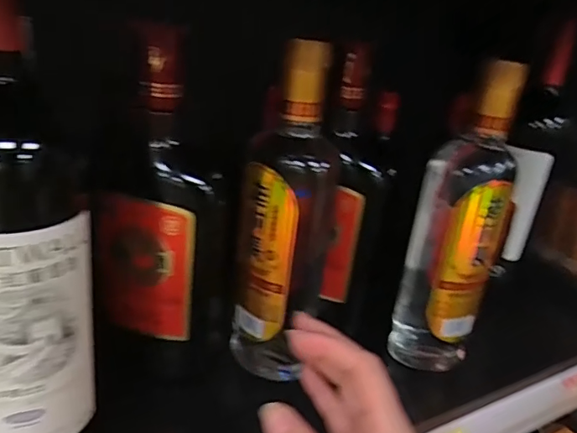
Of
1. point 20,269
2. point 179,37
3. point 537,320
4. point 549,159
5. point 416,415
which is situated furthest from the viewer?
point 416,415

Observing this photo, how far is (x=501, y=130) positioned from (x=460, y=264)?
10.6 centimetres

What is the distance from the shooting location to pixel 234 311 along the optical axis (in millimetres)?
399

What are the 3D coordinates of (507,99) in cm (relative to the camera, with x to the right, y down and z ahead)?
(15.8, -8.4, 36.4)

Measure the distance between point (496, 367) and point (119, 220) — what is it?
448 mm

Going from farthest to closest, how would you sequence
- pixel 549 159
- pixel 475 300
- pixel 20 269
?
pixel 549 159 → pixel 475 300 → pixel 20 269

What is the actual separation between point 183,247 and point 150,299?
0.166ft

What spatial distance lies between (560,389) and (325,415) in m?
0.253

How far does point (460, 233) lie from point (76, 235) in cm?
28.0

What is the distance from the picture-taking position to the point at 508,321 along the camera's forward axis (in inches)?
21.56

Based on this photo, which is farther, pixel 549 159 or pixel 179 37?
pixel 549 159

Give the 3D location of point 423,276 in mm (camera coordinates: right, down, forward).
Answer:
(109, 48, 409)

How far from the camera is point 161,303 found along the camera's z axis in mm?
358

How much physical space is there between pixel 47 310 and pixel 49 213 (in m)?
0.049

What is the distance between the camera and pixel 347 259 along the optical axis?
1.409ft

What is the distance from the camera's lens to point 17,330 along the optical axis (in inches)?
9.86

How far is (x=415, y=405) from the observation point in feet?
2.219

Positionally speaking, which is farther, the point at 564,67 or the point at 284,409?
the point at 564,67

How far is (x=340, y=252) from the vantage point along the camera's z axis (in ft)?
1.410

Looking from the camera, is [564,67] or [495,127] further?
[564,67]

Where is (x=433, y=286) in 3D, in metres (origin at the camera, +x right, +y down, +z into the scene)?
(0.115, 0.056, 0.403)

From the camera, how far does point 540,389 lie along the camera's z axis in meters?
0.458

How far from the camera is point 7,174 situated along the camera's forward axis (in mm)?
239
